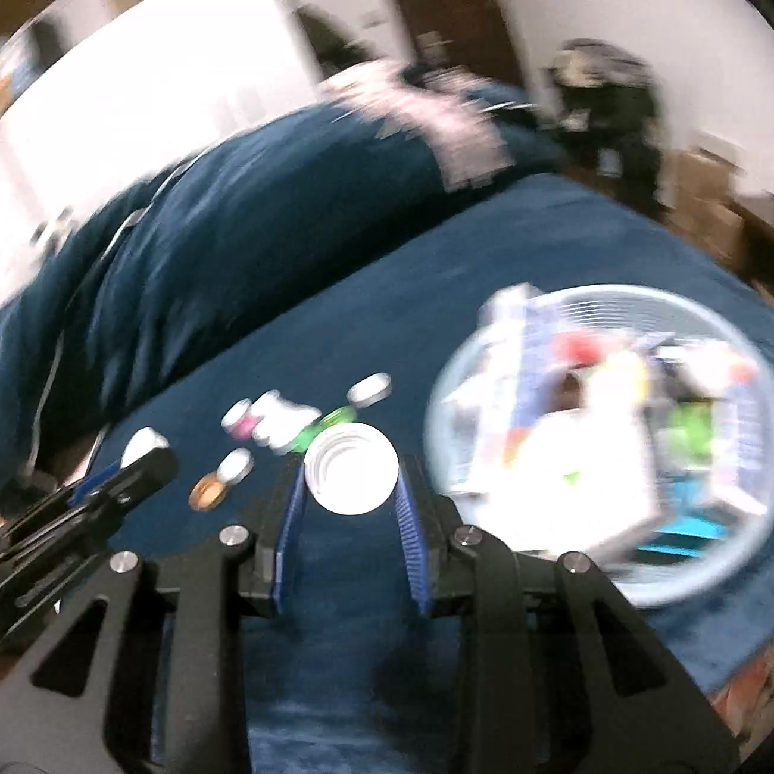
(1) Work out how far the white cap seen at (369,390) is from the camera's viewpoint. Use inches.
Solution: Around 14.3 inches.
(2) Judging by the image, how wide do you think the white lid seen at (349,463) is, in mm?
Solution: Around 30 millimetres.
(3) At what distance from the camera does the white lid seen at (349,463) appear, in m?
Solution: Around 0.118 metres.
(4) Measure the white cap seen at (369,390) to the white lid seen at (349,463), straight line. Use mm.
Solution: Around 246 millimetres.
